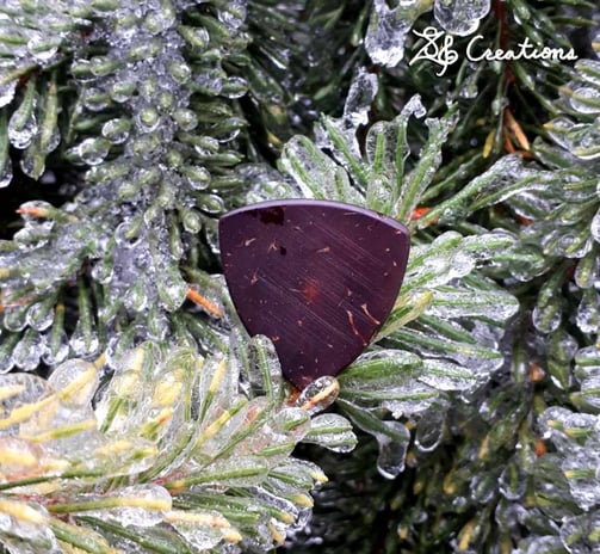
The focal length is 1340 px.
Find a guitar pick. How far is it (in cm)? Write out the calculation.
Pixel: (311, 278)
Endpoints: (218, 223), (383, 321)
Size in the image = √((383 − 218)² + (321 − 223)²) = 192 px
Actual size ≈ 3.0 cm
Distance = focal length × actual size / size in the image = 1340 × 3.0 / 192 = 20.9 cm
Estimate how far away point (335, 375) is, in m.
0.213
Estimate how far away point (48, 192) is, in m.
0.272
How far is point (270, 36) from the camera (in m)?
0.263
